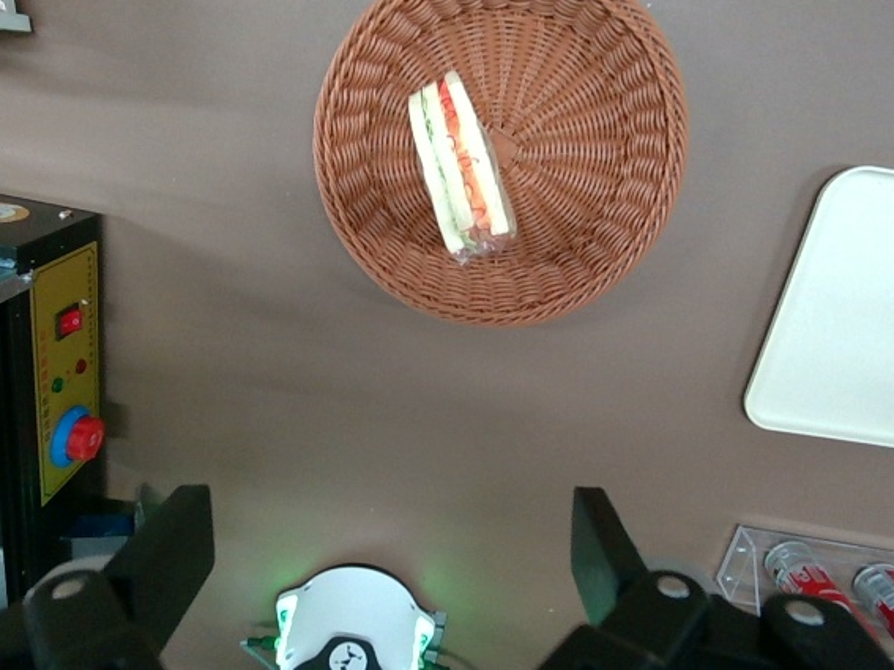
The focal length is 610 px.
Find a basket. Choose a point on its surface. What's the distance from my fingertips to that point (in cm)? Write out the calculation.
Where the fingertips would meet: at (397, 495), depth ~ 16.3 cm
Basket: at (596, 54), depth ~ 49.1 cm
Ahead = object depth - fingertip depth = 49.1 - 16.3 = 32.8 cm
Right of the fingertips ~ 13.6 cm
Down from the fingertips ~ -25.0 cm
Distance = sqrt(ahead**2 + right**2 + down**2) = sqrt(32.8**2 + 13.6**2 + (-25.0)**2) = 43.4 cm
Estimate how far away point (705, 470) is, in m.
0.64
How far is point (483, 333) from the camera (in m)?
0.60
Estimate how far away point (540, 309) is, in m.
0.53
